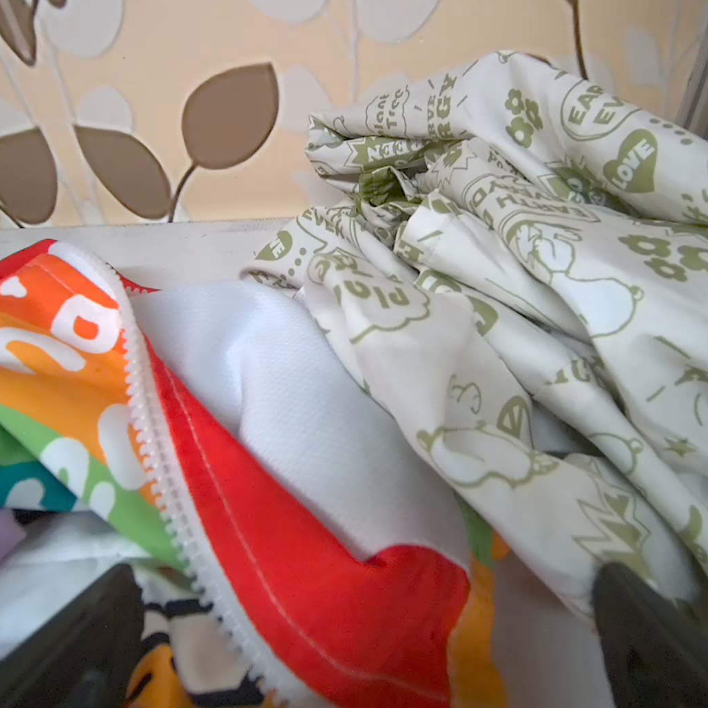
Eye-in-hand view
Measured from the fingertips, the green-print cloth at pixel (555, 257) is 12 centimetres away.
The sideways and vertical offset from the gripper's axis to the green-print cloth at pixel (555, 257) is 7 centimetres right and 4 centimetres up.
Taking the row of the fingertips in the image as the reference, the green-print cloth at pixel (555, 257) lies above it.
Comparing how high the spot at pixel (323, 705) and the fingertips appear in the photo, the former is lower.
